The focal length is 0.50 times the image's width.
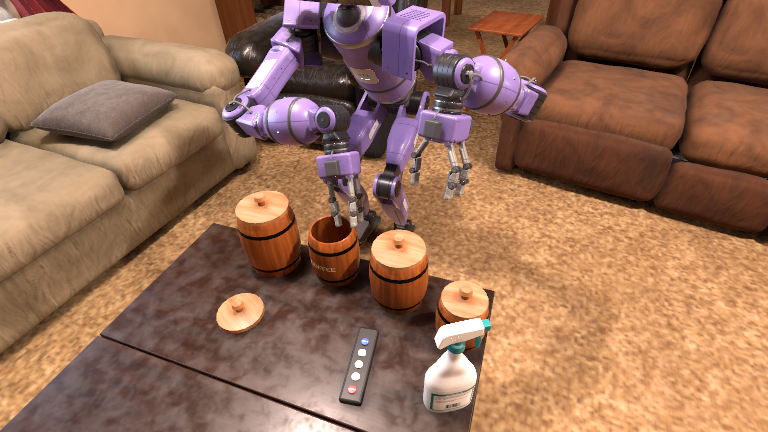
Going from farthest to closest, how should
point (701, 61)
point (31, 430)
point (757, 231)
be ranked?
point (701, 61) > point (757, 231) > point (31, 430)

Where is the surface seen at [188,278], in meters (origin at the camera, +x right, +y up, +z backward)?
(-0.569, -0.182, -1.159)

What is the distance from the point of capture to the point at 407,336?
3.260 feet

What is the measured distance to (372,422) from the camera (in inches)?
32.96

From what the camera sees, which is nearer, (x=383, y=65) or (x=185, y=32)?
(x=383, y=65)

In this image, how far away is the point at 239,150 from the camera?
2.305 meters

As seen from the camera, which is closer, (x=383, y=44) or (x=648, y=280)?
(x=383, y=44)

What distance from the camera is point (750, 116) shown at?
5.864 feet

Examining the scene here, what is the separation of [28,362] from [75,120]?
97.7 centimetres

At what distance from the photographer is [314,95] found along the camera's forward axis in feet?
7.739

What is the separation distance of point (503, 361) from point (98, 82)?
224.7cm

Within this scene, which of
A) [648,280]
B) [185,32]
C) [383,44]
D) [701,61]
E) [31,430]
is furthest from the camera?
[185,32]

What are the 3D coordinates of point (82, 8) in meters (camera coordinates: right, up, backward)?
(-1.873, 1.289, -2.474)

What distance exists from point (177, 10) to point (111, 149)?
1.904 m

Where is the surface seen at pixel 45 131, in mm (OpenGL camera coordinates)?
(-1591, 397, -1872)

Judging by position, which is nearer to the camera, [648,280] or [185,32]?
[648,280]

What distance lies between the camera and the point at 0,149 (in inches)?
69.17

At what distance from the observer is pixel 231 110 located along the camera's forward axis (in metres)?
1.108

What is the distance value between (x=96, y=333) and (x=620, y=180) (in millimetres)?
2429

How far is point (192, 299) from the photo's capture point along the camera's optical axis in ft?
3.607

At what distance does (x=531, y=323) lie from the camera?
5.105 feet

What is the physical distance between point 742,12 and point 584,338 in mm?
1881

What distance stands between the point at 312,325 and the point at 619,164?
169.9 centimetres
